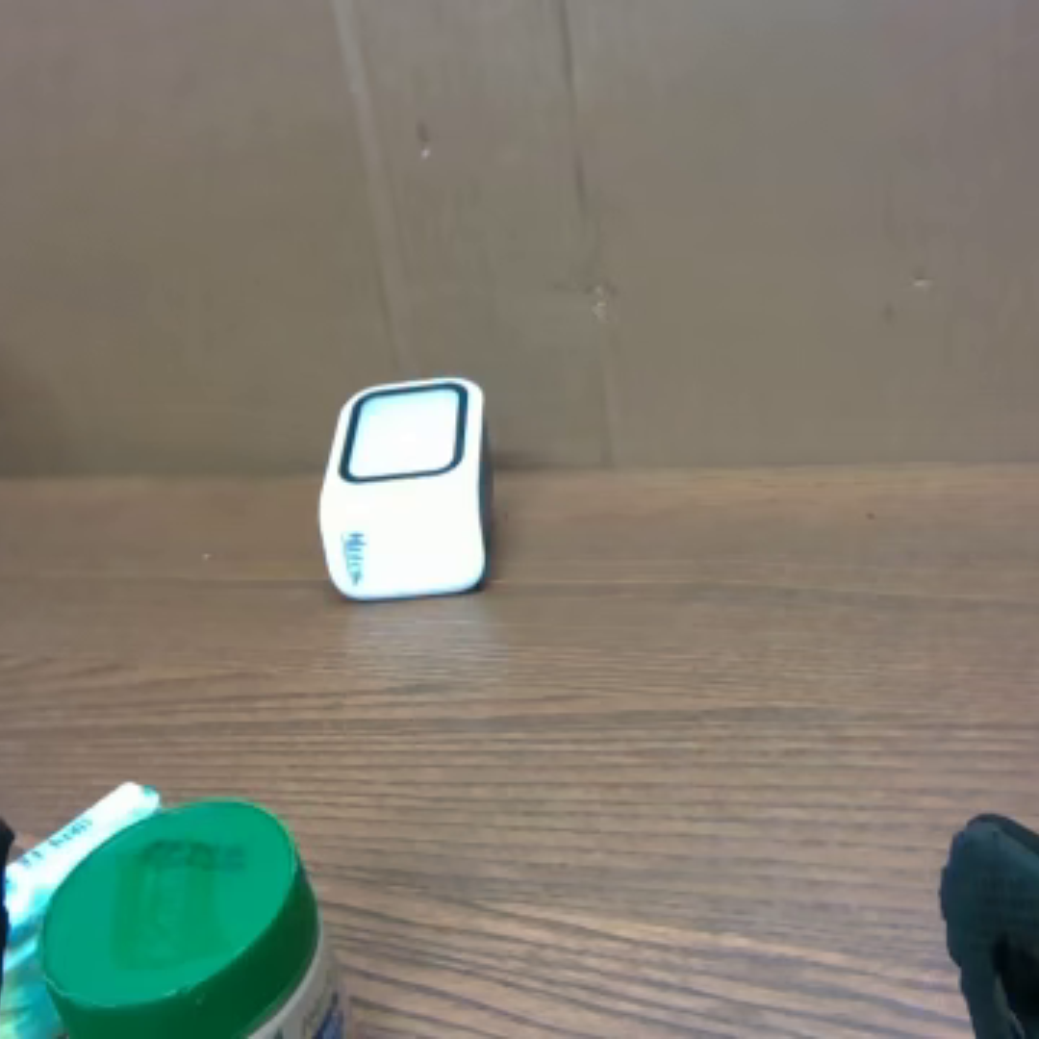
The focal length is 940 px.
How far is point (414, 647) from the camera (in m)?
0.479
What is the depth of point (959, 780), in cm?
34.3
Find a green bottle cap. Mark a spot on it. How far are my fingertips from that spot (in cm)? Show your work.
Where the fingertips would meet: pixel (498, 858), depth ~ 9.5 cm
Green bottle cap: pixel (177, 933), depth ~ 22.5 cm
Ahead = object depth - fingertip depth = 22.5 - 9.5 = 13.0 cm
Right of the fingertips ~ -7.8 cm
Down from the fingertips ~ 6.6 cm
Distance = sqrt(ahead**2 + right**2 + down**2) = sqrt(13.0**2 + (-7.8)**2 + 6.6**2) = 16.5 cm
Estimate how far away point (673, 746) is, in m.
0.382
